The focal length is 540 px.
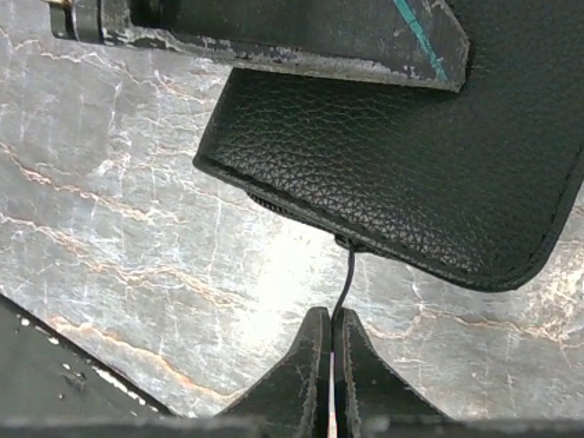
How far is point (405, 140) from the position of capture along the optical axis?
0.138 meters

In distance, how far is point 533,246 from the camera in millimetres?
126

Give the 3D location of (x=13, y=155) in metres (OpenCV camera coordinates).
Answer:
(-0.134, -0.030, 0.274)

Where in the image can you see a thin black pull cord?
[349, 277]

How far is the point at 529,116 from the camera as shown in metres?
0.128

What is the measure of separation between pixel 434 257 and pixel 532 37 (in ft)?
0.196

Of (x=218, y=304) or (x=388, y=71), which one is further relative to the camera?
(x=218, y=304)

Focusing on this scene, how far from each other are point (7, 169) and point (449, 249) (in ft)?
0.756

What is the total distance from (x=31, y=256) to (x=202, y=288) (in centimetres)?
9.5

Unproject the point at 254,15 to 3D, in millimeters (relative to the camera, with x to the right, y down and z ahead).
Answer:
(-8, -43, 119)

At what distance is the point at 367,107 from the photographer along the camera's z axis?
14.3cm

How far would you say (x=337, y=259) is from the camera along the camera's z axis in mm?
217

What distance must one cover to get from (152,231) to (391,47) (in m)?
0.155

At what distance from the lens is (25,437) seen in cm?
3.5

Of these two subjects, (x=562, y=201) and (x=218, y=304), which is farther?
(x=218, y=304)

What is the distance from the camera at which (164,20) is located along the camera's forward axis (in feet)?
0.377

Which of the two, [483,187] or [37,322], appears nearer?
[483,187]

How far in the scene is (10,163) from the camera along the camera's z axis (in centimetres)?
27.5
